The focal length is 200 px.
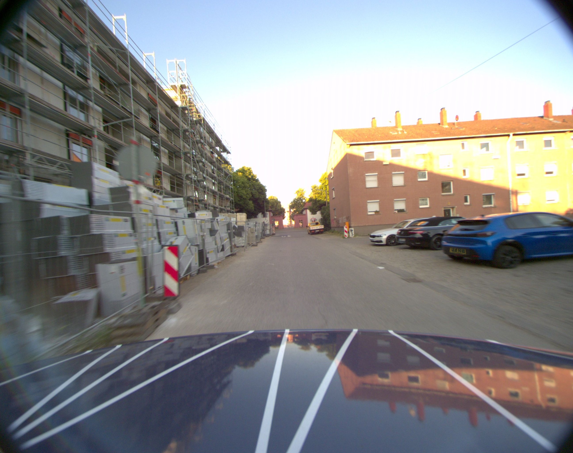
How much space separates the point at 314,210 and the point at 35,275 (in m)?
55.2

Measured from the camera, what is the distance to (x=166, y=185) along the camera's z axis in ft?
57.0

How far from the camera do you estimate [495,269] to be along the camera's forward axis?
17.4ft

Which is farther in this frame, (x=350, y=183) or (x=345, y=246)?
(x=350, y=183)

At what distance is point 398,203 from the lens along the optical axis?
2064cm

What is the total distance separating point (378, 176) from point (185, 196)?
61.4ft

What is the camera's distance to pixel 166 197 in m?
15.0

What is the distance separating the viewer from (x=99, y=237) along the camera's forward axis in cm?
423

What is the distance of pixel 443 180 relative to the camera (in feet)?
67.3

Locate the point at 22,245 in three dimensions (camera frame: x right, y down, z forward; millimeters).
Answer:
(-5281, 335, 4004)

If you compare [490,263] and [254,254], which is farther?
[254,254]

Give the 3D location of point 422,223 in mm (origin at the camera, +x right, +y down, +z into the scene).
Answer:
(6463, -225, 9643)

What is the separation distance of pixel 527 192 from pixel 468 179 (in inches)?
247

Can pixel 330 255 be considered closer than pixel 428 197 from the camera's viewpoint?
Yes

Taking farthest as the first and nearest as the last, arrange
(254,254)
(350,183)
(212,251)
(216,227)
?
(350,183), (254,254), (216,227), (212,251)

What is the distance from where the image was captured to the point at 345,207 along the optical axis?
22.3 metres

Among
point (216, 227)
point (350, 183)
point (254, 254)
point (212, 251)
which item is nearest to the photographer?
point (212, 251)

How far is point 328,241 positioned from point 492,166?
733 inches

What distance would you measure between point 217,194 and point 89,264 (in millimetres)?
26017

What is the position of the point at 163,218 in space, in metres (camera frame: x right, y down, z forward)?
(-4.13, -0.33, 6.68)

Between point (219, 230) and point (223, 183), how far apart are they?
22858 millimetres

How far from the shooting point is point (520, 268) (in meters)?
5.64

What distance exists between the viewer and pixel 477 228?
19.2 ft
